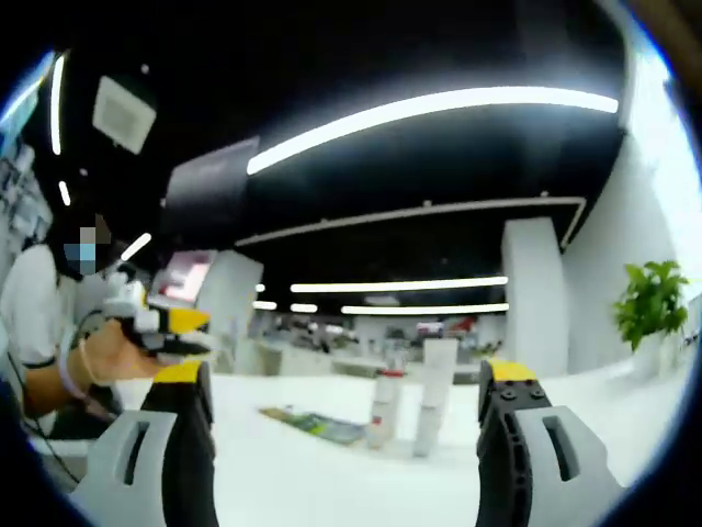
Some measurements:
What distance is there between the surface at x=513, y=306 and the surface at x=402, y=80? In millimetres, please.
2726
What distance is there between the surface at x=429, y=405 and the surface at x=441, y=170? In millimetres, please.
2634
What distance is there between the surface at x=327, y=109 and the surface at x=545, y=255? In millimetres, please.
3006
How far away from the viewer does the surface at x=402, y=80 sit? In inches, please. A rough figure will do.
59
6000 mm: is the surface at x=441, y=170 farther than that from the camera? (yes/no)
no
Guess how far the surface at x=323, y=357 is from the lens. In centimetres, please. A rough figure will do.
288
